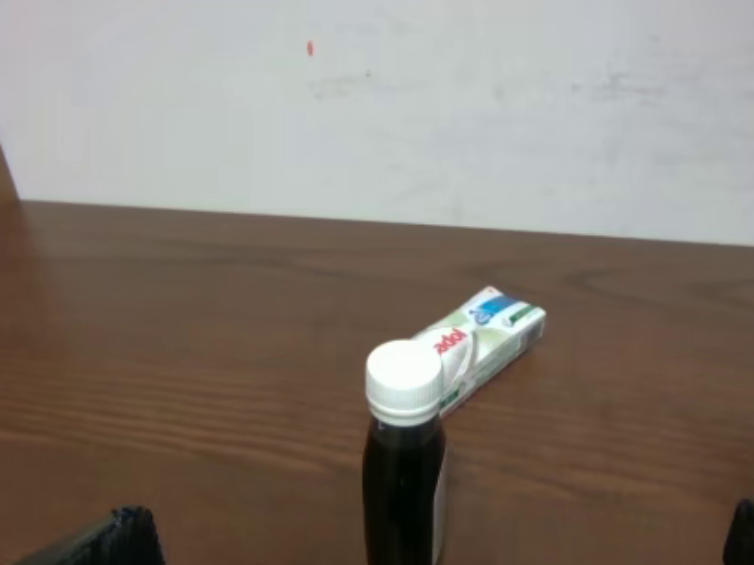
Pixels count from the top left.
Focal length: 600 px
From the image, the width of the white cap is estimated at 2.9 centimeters.
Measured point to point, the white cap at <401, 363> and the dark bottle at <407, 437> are 2.9 centimeters apart.
